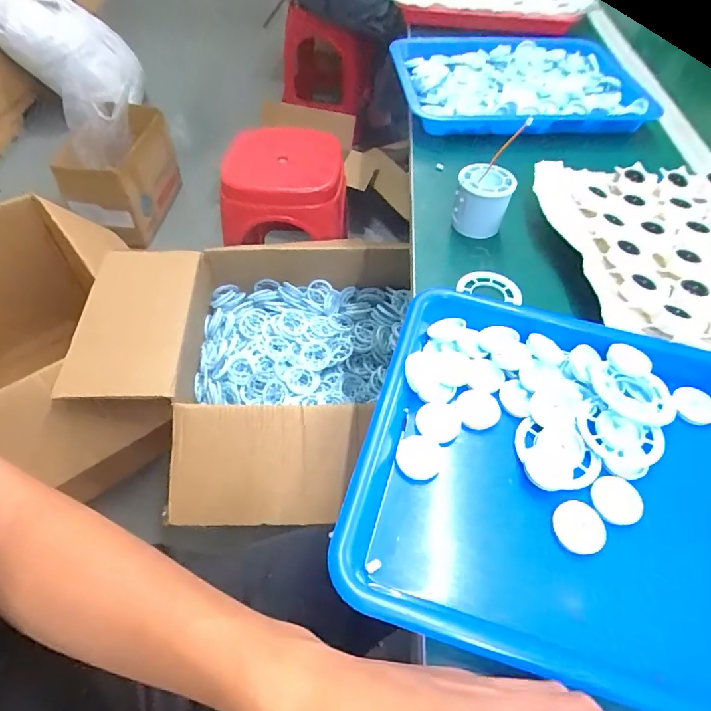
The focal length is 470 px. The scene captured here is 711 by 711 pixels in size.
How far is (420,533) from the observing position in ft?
0.981

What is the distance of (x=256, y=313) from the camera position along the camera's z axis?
97.4 centimetres

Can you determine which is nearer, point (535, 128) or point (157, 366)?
point (535, 128)

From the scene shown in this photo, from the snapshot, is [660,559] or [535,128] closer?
[660,559]

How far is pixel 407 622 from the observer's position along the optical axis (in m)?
0.245

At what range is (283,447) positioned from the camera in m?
0.723

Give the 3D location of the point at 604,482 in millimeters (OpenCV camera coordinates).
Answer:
(167, 85, 315)

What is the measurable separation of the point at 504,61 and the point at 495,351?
0.582m

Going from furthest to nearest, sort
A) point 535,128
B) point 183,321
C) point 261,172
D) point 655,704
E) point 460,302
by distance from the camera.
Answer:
point 261,172 → point 183,321 → point 535,128 → point 460,302 → point 655,704

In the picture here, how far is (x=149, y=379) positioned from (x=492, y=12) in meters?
0.862

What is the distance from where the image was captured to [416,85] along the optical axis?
2.205 feet

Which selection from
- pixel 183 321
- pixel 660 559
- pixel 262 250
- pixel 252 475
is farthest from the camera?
pixel 262 250

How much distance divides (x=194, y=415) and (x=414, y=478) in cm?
48.9

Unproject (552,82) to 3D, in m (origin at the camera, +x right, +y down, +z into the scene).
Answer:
(0.293, -0.406, 0.701)

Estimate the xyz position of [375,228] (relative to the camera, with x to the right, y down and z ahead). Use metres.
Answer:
(0.072, -0.451, 1.679)

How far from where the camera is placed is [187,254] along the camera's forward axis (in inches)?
36.20

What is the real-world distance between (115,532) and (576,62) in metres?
0.854

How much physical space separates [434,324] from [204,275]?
27.33 inches

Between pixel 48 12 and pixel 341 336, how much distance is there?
1779mm

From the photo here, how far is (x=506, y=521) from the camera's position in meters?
0.303

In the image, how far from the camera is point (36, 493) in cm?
30.6

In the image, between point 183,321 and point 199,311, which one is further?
point 199,311

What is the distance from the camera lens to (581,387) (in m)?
0.357
